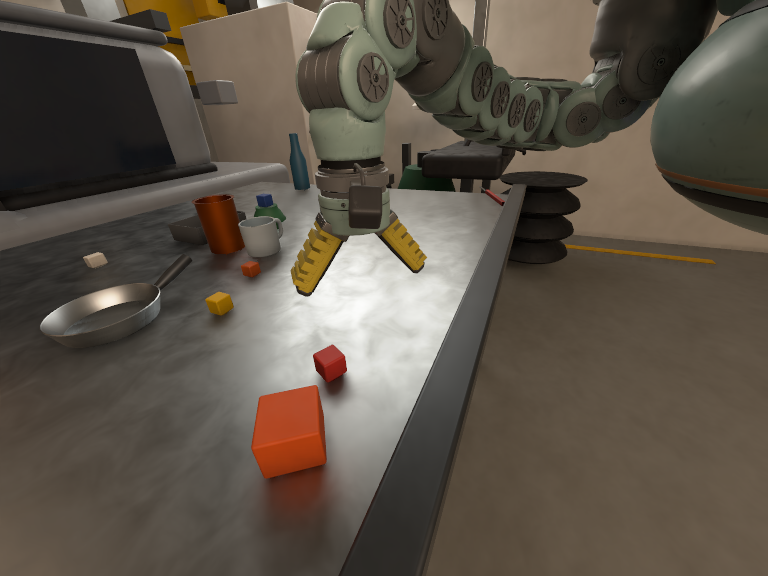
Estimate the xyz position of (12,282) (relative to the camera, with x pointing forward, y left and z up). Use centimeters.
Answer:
(69.3, 85.1, 1.3)

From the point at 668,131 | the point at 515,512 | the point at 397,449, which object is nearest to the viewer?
the point at 397,449

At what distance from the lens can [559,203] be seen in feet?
6.913

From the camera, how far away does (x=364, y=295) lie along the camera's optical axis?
1.879 ft

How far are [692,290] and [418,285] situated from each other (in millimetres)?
2565

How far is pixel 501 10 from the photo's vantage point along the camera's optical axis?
8.343 ft

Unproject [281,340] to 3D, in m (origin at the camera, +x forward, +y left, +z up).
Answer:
(0.467, 0.158, -0.081)

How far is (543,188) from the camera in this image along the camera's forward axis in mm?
2048

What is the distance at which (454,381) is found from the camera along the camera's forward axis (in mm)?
329

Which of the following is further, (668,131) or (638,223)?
(638,223)

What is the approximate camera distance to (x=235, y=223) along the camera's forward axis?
77.9 cm

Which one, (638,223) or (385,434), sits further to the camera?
(638,223)

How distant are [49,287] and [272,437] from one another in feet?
2.482

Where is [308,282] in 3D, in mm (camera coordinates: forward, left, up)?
(306, 76, 6)

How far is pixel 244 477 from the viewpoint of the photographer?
0.290 meters

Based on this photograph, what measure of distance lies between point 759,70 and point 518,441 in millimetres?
1276

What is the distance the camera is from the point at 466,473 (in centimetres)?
111.0

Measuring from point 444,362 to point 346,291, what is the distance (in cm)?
28.6

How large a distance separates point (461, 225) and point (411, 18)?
0.695 metres

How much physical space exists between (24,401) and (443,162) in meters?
1.630

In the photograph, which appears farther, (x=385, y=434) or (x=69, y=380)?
(x=69, y=380)

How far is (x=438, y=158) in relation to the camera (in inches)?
62.33

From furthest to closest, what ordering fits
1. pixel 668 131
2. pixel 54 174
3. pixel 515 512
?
pixel 54 174 → pixel 515 512 → pixel 668 131
